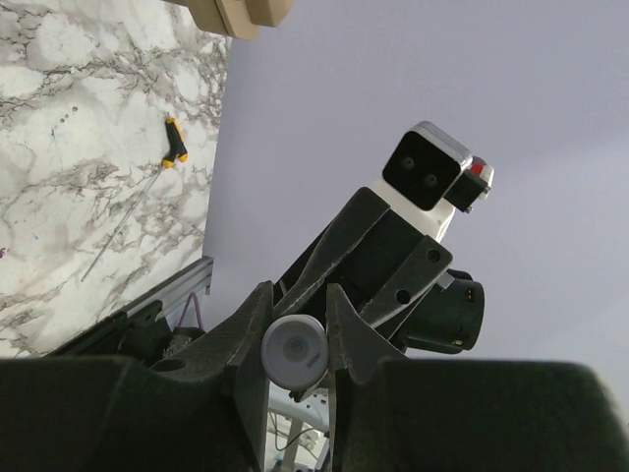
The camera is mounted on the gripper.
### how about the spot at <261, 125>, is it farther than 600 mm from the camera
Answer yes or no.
Yes

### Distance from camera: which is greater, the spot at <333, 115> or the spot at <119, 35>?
The spot at <333, 115>

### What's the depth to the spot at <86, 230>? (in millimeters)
453 mm

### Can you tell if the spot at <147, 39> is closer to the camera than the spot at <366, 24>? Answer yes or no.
Yes

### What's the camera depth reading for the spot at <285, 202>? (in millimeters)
796 mm

